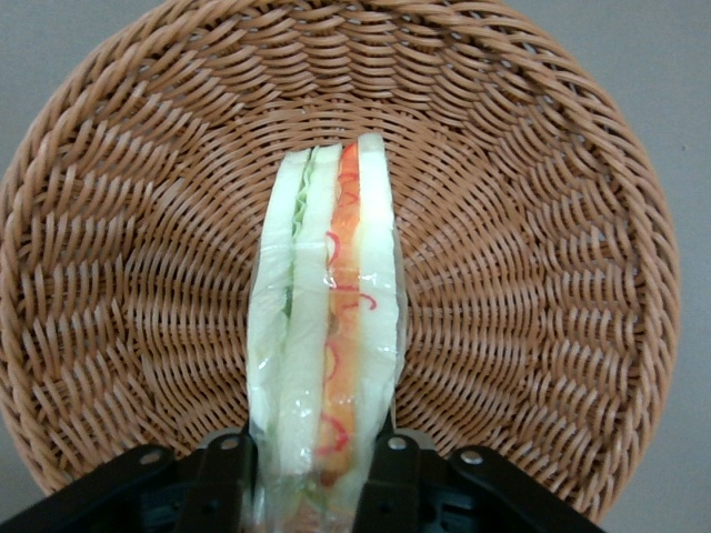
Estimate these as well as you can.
Which is nearest the camera out of pixel [540, 382] and pixel [152, 124]? Closer: pixel [152, 124]
Tell me which of pixel [110, 53] and pixel [248, 496] sits nearer to the lens. pixel [248, 496]
Can you tell if pixel [560, 217] is more than 0.1 m away from the camera? Return a boolean. True
Need depth of pixel [597, 64] from the camera. 0.223 m or so.
How far off is pixel [519, 401] from whoever took this picture? 0.231 m or so.
